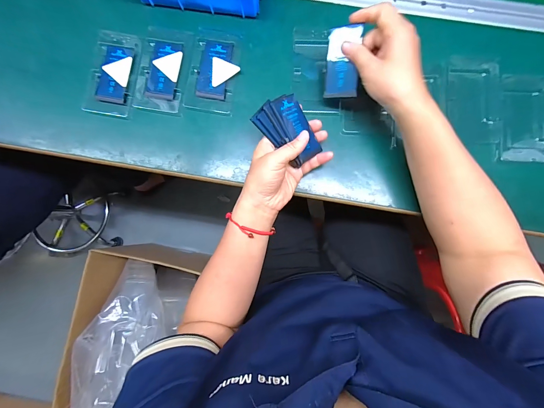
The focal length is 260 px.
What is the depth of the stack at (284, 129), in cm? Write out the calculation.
Opposite edges: (267, 100), (310, 159)
Actual size ≈ 9.5 cm
Apparent size = √((310 − 267)² + (159 − 100)²) = 73 px
Distance = focal length × actual size / apparent size = 260 × 9.5 / 73 = 33.8 cm
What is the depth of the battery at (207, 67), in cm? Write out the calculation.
Opposite edges: (218, 41), (209, 98)
Actual size ≈ 8.7 cm
Apparent size = √((218 − 209)² + (98 − 41)²) = 58 px
Distance = focal length × actual size / apparent size = 260 × 8.7 / 58 = 39.0 cm
